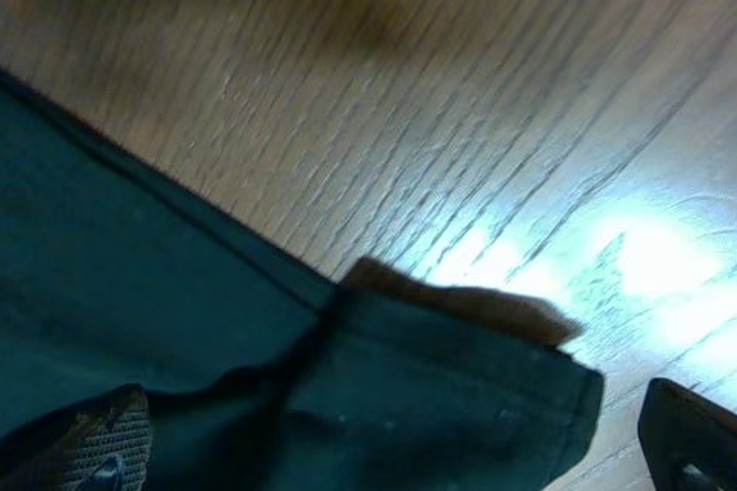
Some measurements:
[INFO] approach-axis distance from the fingertips to the garment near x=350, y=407: 5.7 centimeters
[INFO] the garment left or right of hand: left
